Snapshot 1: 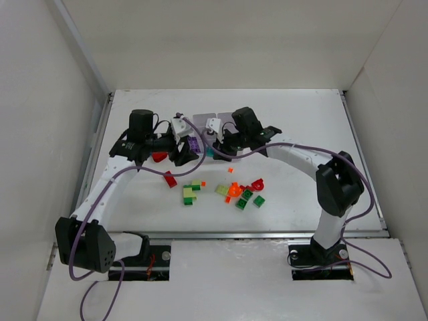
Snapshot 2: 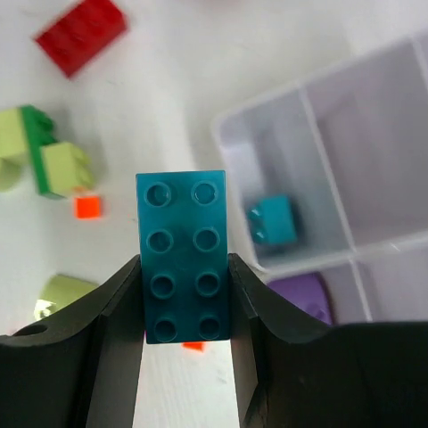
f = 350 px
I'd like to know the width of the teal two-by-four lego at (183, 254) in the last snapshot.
3 cm
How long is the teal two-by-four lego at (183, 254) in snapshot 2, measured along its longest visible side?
6 cm
